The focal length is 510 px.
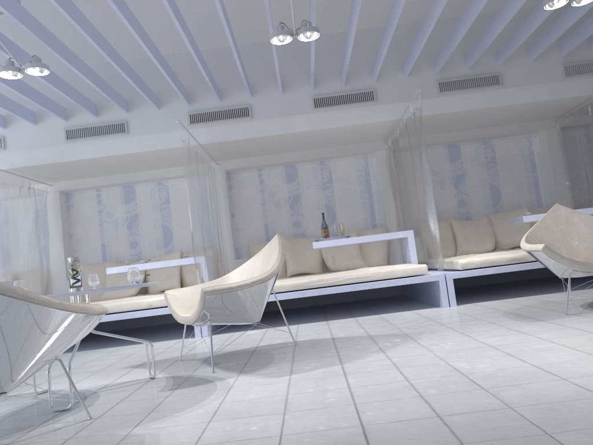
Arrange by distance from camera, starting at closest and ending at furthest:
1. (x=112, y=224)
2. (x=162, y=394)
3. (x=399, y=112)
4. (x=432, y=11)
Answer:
(x=162, y=394) → (x=432, y=11) → (x=399, y=112) → (x=112, y=224)

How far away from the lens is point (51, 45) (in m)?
4.05

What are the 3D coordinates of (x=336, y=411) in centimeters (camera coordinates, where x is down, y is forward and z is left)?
(67, 182, -14)

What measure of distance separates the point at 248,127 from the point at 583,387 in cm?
457

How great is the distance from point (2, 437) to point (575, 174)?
21.2 ft

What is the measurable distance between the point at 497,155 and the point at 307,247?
284 centimetres

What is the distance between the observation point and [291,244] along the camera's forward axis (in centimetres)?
648

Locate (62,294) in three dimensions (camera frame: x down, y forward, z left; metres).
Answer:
(0.33, 2.34, 1.07)

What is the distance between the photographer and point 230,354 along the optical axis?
338cm

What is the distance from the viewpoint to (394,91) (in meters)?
5.73

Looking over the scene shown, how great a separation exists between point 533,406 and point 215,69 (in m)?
5.06

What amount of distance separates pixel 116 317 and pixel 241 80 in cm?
290

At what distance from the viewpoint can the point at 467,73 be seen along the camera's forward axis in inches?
225

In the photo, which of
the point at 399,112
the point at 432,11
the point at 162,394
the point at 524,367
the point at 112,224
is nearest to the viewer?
the point at 524,367

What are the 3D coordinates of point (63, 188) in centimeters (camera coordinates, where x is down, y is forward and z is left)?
(-45, 675, 306)

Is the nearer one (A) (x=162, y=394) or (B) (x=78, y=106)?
(A) (x=162, y=394)

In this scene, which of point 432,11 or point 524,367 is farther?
point 432,11

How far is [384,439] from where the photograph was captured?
4.86 feet

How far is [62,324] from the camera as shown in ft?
6.01

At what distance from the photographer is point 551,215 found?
12.9 ft

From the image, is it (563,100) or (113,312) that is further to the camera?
(563,100)

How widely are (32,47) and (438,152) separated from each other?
195 inches

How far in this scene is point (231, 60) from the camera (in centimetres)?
580
